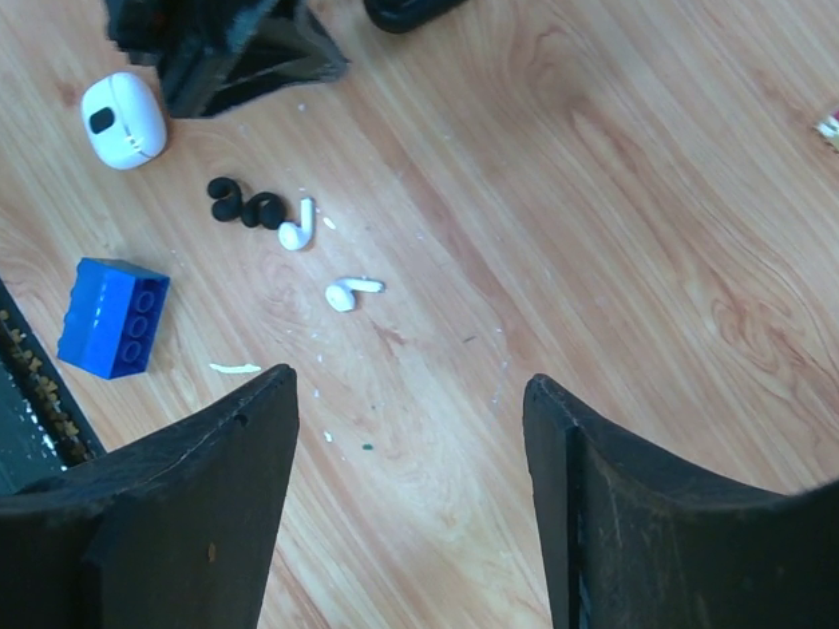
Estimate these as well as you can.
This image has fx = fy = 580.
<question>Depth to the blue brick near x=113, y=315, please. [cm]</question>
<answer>33.1 cm</answer>
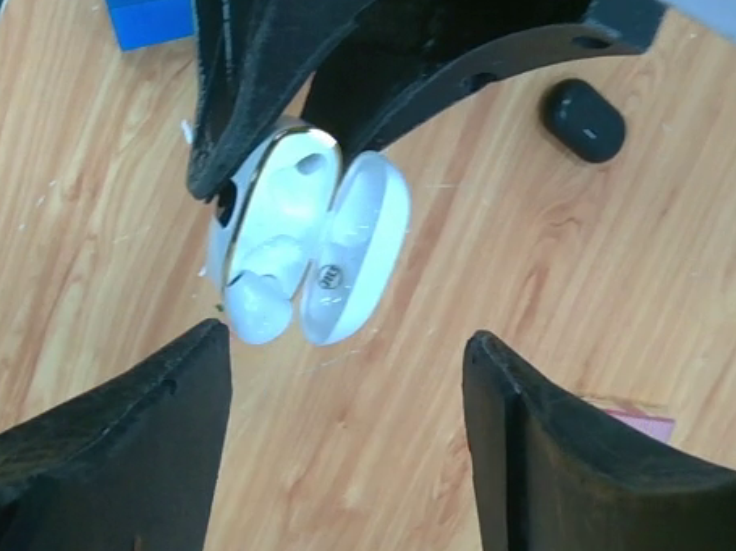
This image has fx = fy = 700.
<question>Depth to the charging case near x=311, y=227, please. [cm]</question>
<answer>18.4 cm</answer>
